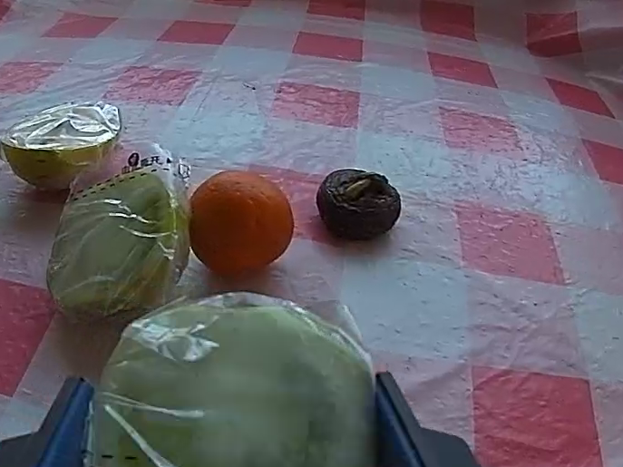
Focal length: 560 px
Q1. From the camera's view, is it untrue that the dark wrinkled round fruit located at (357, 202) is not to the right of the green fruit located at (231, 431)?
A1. yes

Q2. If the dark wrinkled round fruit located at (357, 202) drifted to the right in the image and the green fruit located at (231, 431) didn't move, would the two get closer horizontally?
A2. no

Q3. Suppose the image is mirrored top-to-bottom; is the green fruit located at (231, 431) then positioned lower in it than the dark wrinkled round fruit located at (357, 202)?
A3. no

